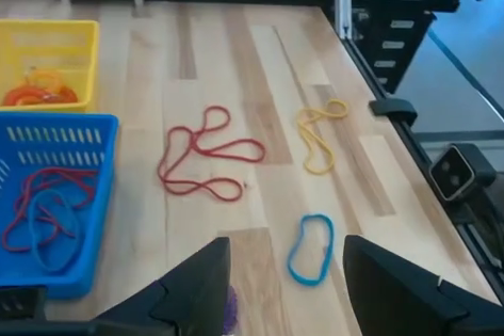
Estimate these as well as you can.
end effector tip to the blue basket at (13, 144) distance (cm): 30.3
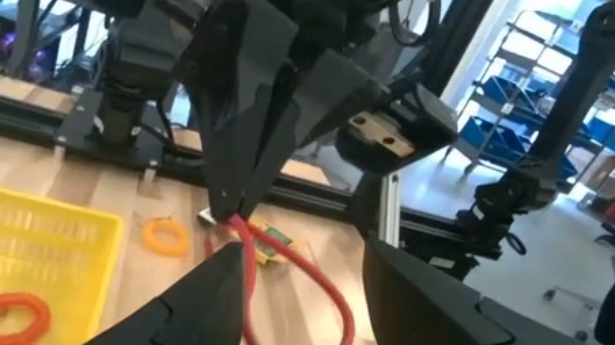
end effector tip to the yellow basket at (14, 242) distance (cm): 32.3
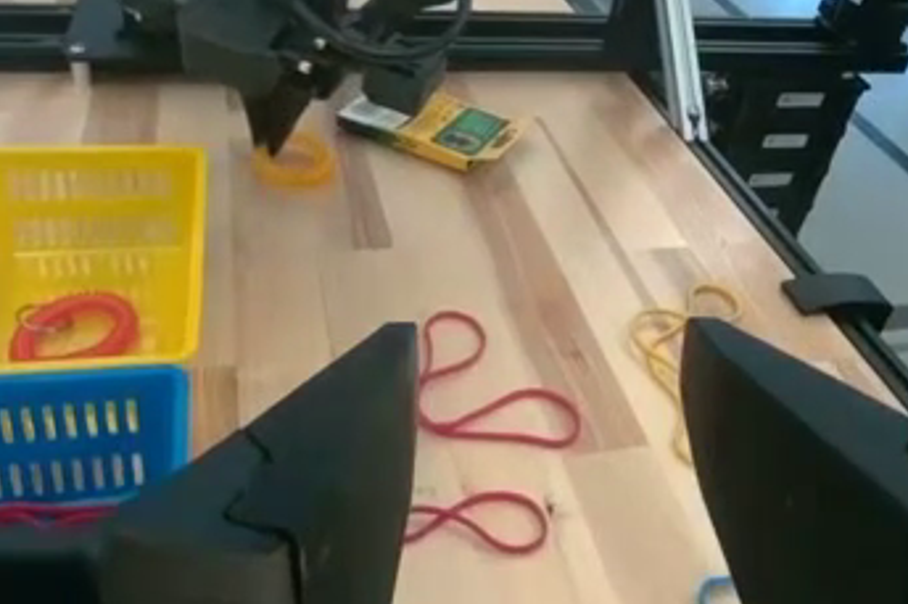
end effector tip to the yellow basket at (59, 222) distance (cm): 39.1
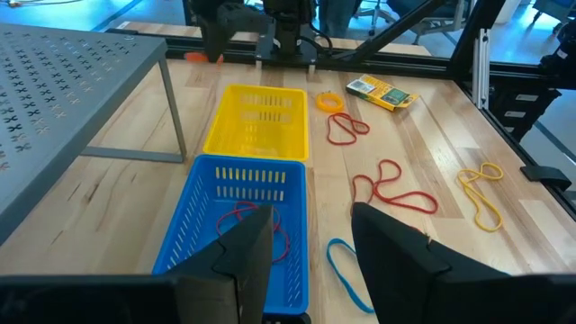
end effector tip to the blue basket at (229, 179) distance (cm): 22.1
